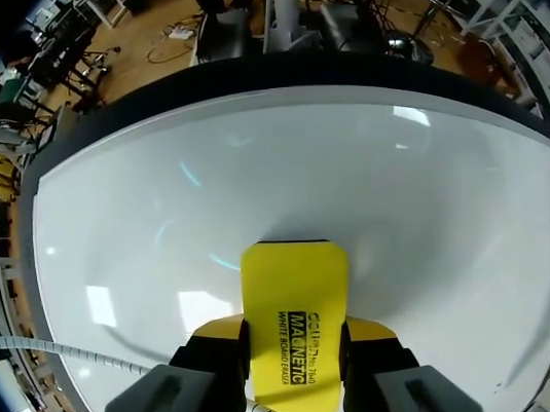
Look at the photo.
Based on this photo, what's the distance between the spot at (x=265, y=293) and the spot at (x=318, y=211) in meters?
Answer:
Just about 0.055 metres.
Give me the direct distance from the spot at (x=214, y=157) to the yellow eraser @ (x=294, y=323). I need it in meters.
Answer:
0.103 metres or so.
Would you say the yellow eraser @ (x=294, y=323) or the spot at (x=247, y=227) is farther from the camera?
Answer:
The spot at (x=247, y=227) is further.
